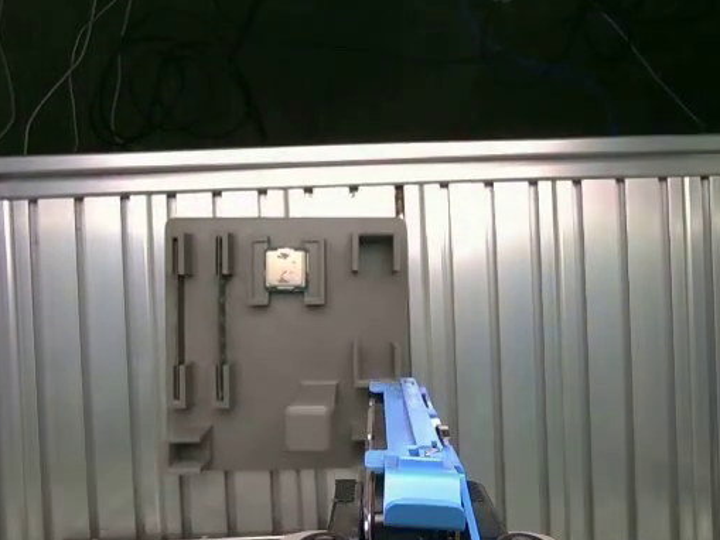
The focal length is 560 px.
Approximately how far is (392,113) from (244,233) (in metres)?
0.924

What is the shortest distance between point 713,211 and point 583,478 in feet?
0.881

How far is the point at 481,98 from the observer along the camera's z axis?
1322mm

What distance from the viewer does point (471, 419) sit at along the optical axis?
48.8cm

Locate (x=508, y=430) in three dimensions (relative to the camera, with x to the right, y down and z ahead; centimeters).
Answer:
(13.2, 14.3, 48.8)

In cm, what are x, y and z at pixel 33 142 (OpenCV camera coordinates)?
(-77.8, -30.5, 136.2)

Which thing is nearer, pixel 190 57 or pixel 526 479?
pixel 526 479

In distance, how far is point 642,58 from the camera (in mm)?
1316

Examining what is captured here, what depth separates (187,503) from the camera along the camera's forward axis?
1.594ft

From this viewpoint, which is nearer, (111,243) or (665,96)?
(111,243)

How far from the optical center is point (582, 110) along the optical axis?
1.318m

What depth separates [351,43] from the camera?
1.326 metres

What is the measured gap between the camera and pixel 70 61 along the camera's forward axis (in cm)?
136.5

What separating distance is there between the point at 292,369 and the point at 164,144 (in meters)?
1.025

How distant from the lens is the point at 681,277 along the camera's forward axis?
491 mm

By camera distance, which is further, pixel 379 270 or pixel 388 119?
pixel 388 119

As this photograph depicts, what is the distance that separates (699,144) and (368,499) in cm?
50.1

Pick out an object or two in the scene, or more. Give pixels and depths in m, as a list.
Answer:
- small chip (282, 269): 0.471 m
- grey fixture plate (289, 352): 0.480 m
- ribbed table (607, 338): 0.490 m
